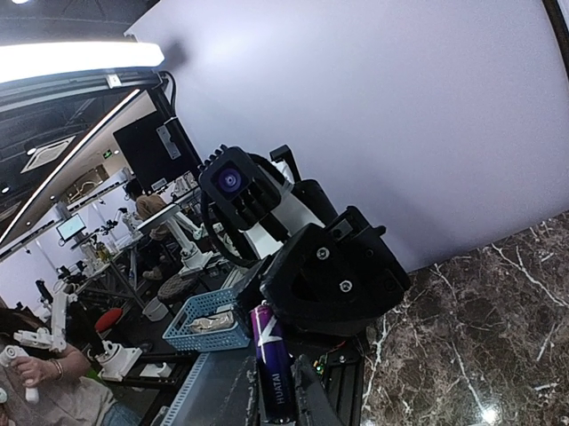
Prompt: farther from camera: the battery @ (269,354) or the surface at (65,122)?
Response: the surface at (65,122)

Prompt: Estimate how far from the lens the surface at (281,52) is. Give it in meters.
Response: about 0.629 meters

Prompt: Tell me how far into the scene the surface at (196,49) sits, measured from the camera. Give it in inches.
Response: about 26.2 inches

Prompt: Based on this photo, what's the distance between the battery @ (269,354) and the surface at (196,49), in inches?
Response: about 29.8 inches

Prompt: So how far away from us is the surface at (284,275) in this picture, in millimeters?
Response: about 121 millimeters

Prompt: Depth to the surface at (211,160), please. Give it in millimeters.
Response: about 202 millimeters

